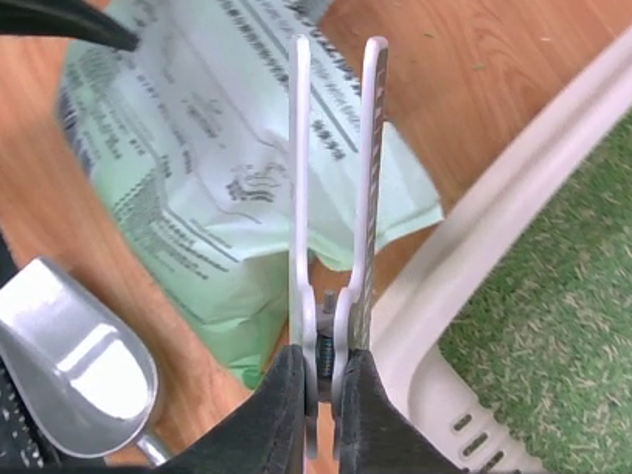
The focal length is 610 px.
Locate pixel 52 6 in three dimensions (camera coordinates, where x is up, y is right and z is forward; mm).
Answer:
(83, -96, 233)

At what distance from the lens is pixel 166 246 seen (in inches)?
12.87

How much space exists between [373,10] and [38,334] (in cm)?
32.9

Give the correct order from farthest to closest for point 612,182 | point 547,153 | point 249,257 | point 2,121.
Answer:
point 2,121 → point 612,182 → point 249,257 → point 547,153

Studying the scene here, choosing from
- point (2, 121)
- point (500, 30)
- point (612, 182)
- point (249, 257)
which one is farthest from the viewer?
point (2, 121)

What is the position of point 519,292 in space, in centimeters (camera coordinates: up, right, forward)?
(-3.6, 13.0, 37.7)

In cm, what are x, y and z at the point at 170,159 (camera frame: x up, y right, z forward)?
(4.1, -7.7, 33.2)

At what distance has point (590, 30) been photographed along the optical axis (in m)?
0.432

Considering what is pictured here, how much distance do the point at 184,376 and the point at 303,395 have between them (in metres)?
0.313

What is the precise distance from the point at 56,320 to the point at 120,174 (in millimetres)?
127

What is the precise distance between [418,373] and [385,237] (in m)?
0.079

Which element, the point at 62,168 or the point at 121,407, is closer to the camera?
the point at 121,407

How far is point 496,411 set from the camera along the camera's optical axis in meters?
0.367

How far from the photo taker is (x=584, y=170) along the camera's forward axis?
39.3 cm

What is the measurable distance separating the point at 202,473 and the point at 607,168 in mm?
387

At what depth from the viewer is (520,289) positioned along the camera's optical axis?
1.240 ft

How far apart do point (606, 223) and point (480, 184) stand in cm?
11.5

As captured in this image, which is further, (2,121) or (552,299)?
(2,121)

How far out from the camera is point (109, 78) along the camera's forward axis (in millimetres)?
363

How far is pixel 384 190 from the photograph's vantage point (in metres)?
0.262

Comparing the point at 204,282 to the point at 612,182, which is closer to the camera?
the point at 204,282

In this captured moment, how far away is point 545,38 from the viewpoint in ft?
1.429

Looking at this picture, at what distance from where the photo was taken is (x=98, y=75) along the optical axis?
0.369 m
